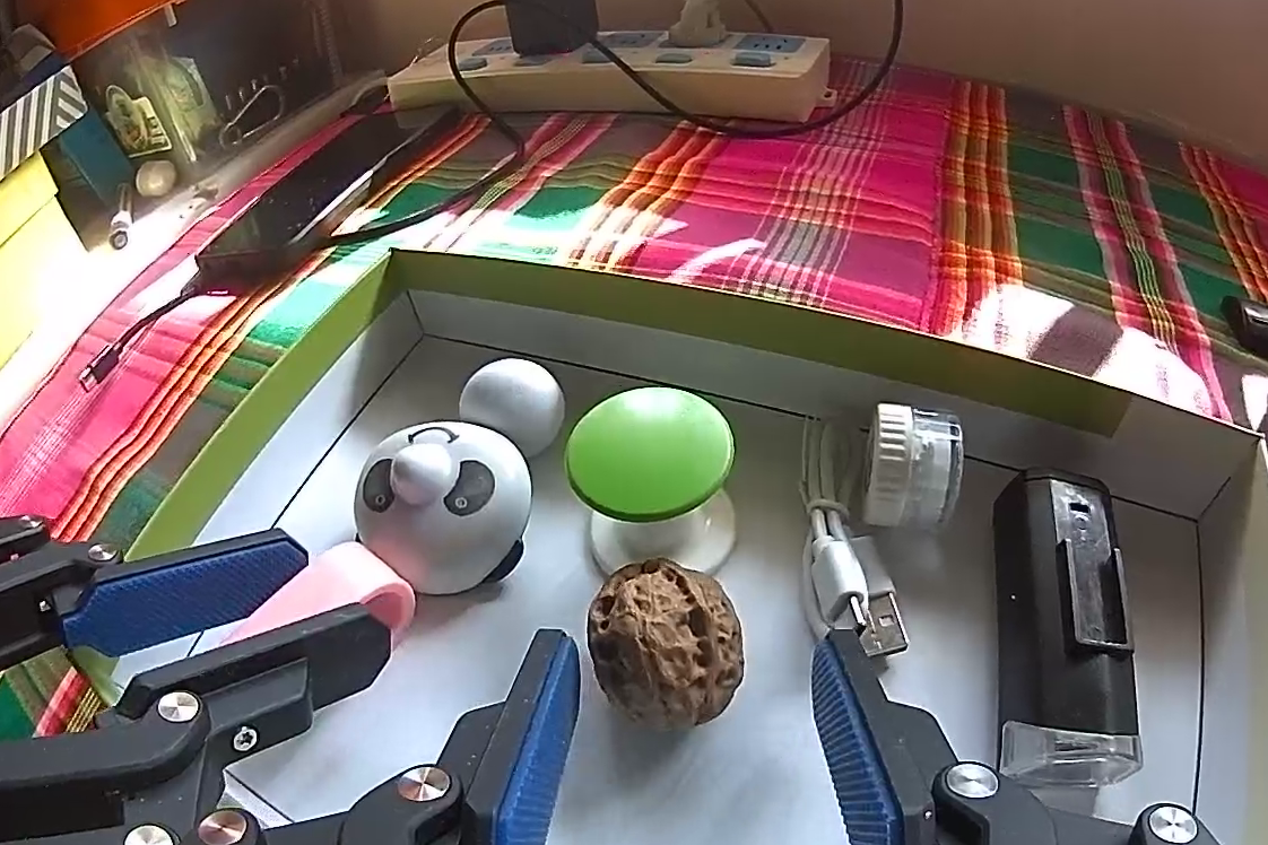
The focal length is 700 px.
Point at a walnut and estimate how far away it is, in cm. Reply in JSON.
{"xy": [666, 637], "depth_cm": 11.6}
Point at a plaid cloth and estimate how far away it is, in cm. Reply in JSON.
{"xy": [966, 209], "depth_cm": 24.8}
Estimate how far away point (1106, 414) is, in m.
0.138
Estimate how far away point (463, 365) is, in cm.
20.0
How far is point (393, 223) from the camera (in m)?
0.265
